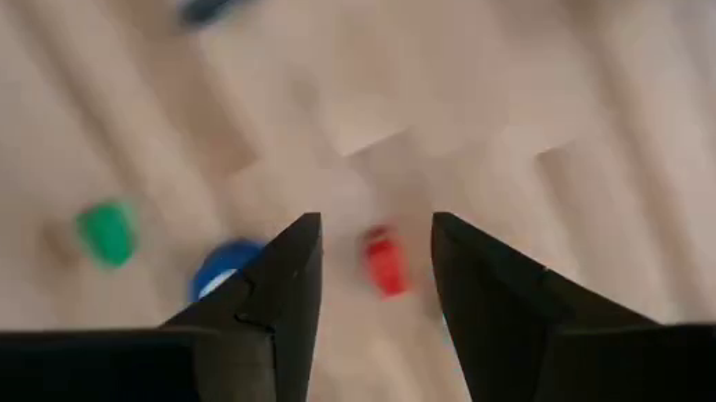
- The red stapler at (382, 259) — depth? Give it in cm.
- The depth is 25.1 cm.
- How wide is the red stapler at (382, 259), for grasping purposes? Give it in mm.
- roughly 23 mm
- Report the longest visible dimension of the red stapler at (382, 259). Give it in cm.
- It comes to about 4.1 cm.
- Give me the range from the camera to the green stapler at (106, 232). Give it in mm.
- Close to 266 mm.
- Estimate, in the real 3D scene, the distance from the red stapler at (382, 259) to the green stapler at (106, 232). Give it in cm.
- Roughly 16.5 cm in a straight line.
